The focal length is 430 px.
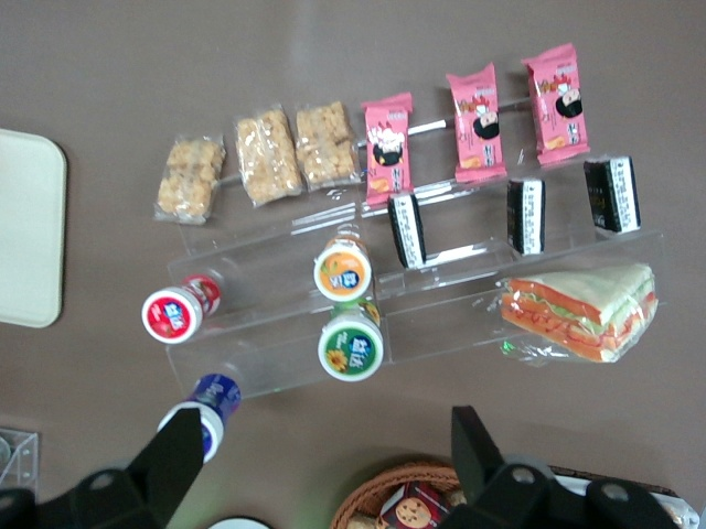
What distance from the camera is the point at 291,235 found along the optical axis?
572 mm

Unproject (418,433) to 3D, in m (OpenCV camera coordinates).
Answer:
(0.089, 0.249, 0.624)

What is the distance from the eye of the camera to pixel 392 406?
61.7 centimetres

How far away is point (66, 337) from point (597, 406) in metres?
0.775

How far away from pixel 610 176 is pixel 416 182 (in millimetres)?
224

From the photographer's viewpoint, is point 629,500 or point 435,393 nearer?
point 629,500

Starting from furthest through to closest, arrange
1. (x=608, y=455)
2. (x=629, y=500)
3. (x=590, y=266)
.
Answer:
(x=608, y=455), (x=590, y=266), (x=629, y=500)

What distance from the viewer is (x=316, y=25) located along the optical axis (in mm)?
522

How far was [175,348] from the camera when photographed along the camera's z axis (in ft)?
1.998

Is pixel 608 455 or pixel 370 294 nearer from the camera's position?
pixel 370 294

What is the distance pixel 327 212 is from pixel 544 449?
18.56 inches

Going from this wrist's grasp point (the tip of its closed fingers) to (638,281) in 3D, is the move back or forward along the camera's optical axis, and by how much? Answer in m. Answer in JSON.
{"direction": "forward", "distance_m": 0.217}

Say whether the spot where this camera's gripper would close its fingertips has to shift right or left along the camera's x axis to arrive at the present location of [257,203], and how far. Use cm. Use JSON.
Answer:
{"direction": "left", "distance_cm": 11.3}

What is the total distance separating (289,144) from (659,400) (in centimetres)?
62.5

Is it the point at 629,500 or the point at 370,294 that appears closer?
the point at 629,500

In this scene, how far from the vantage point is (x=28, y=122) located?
21.85 inches

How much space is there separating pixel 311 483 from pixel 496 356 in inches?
13.37

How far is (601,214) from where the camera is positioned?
0.434 meters

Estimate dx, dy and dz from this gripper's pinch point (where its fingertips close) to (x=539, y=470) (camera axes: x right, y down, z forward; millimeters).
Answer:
(52, -6, -57)

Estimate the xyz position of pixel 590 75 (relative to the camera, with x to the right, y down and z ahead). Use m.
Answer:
(0.289, -0.236, 0.523)

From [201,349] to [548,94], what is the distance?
1.817 feet

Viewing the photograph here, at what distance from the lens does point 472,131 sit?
0.476 m

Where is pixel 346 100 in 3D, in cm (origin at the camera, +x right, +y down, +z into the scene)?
(-1.4, -20.9, 53.8)

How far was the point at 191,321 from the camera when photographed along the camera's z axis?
42.2 cm

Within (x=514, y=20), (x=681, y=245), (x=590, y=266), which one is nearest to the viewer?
(x=590, y=266)

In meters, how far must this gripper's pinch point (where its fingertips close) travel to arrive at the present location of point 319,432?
0.514

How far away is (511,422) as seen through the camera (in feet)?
2.027
